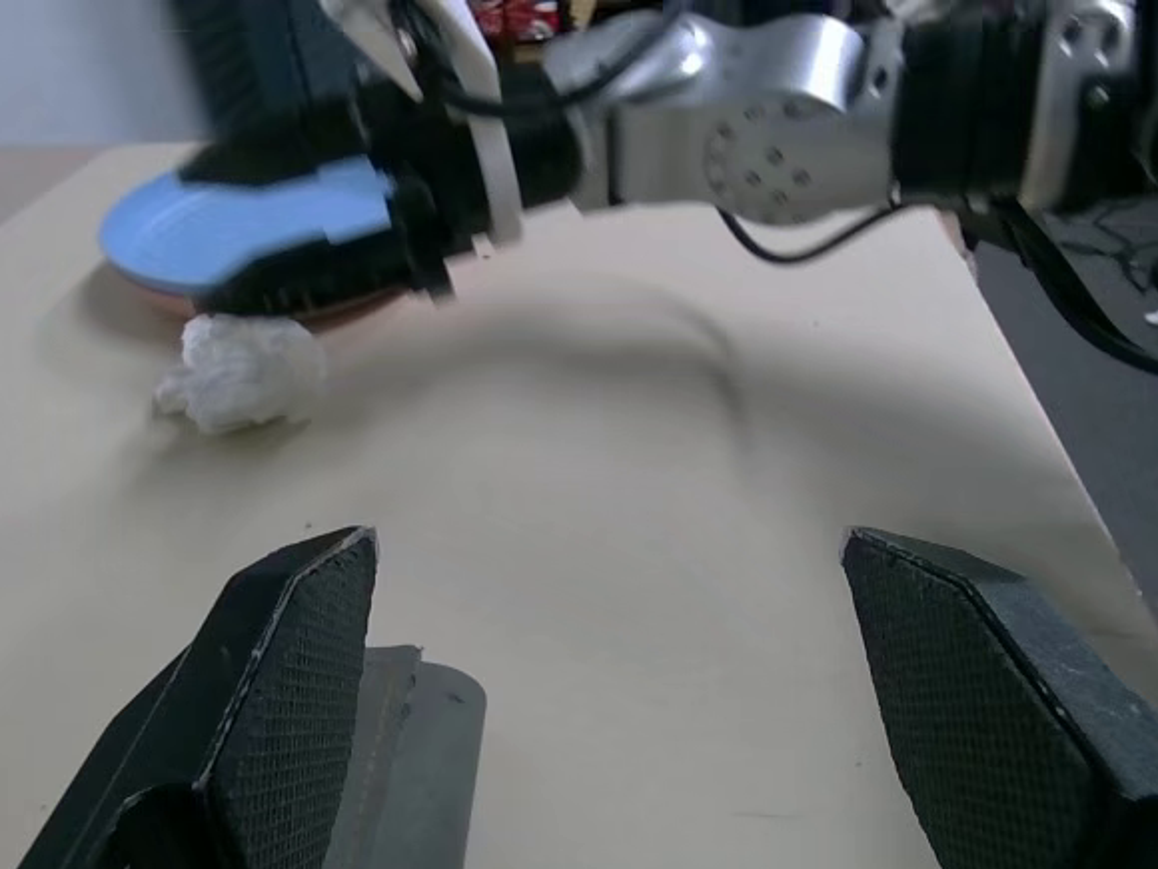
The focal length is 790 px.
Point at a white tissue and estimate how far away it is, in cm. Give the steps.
Pixel: (248, 370)
Edge pixels: (239, 318), (239, 426)
Apparent size = 426 - 318 = 108 px
Real size ≈ 4.4 cm
Distance = focal length * real size / apparent size = 790 * 4.4 / 108 = 32.2 cm
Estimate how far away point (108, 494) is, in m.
0.304
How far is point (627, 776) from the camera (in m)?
0.207
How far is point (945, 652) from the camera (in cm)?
7.7
